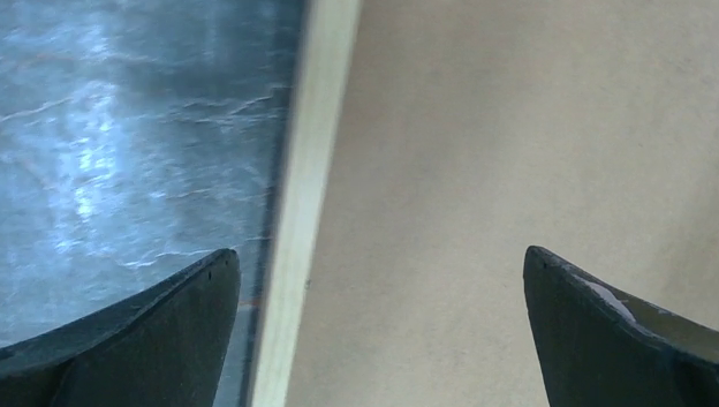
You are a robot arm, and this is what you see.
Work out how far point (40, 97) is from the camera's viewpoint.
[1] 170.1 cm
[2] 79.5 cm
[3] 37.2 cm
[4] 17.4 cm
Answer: 4
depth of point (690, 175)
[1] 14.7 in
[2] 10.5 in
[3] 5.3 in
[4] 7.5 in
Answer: 2
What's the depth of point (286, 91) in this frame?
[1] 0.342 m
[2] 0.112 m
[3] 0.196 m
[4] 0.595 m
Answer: 3
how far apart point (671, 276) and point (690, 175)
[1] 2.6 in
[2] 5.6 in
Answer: 1
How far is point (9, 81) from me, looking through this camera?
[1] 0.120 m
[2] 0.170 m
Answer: 2
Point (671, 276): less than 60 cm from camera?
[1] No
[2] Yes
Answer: 2
